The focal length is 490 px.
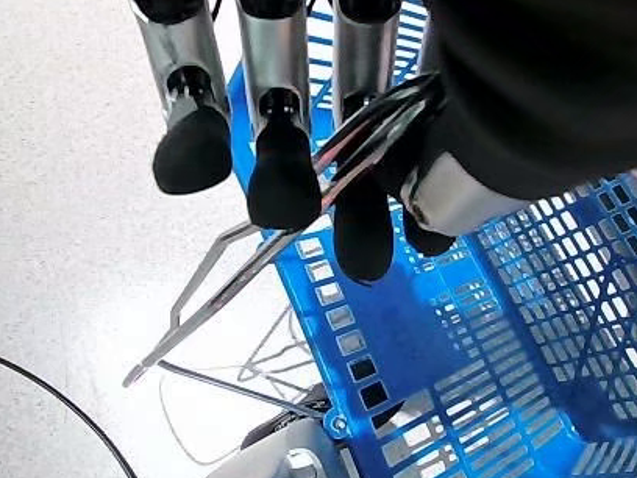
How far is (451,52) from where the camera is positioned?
0.069 m

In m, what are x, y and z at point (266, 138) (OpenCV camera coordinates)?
(-0.013, -0.026, 0.124)

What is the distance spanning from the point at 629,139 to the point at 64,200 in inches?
27.78

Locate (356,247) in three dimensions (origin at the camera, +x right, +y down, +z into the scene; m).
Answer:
(0.010, 0.002, 0.126)

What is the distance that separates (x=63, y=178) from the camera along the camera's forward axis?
660 millimetres

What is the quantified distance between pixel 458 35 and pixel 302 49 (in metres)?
0.070

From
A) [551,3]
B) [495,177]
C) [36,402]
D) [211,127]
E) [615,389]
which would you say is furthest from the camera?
[36,402]

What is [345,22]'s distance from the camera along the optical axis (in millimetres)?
125

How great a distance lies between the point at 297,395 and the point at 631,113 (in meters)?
0.663

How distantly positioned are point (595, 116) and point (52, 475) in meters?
0.684

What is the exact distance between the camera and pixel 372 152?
0.115 m

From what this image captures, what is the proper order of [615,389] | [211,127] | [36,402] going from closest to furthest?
[211,127] → [615,389] → [36,402]

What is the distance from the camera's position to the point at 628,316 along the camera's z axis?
1.435 ft

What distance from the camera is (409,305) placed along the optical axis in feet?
1.441

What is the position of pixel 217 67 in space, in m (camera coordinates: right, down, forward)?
(-0.026, -0.044, 0.123)

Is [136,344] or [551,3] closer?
[551,3]

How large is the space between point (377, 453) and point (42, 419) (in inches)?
18.74

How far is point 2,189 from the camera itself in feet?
2.092

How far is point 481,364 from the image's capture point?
44.9 centimetres

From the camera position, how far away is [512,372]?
460 mm

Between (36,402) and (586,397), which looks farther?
(36,402)

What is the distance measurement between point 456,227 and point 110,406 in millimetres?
617

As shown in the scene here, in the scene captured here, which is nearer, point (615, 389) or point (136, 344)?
point (615, 389)
